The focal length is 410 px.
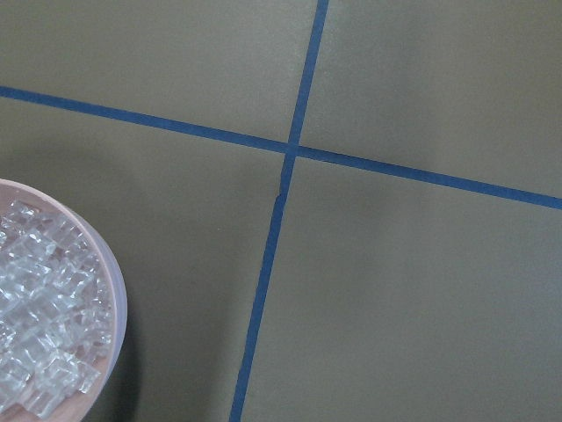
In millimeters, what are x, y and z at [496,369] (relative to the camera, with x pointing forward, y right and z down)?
(368, 195, 146)

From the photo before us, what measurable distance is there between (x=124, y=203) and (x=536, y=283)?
0.388 meters

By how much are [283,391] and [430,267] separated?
17.6 cm

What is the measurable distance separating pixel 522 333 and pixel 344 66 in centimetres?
29.7

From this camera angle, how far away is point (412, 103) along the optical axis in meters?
0.384

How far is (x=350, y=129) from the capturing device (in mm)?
383

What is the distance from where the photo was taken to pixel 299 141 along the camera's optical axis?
1.253 feet

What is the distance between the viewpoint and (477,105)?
0.384m

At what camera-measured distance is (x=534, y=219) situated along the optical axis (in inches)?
14.86

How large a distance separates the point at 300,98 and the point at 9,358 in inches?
12.75

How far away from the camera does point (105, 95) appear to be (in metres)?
0.385

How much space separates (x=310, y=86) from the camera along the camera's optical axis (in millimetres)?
385

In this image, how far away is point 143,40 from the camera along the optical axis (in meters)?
0.388

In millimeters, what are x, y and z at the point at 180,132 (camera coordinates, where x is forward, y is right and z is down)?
(382, -96, -73)

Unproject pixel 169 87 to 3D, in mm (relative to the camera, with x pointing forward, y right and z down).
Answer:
(385, -107, -116)

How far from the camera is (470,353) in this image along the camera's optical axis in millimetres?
369

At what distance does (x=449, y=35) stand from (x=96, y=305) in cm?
39.7

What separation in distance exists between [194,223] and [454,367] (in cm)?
27.1
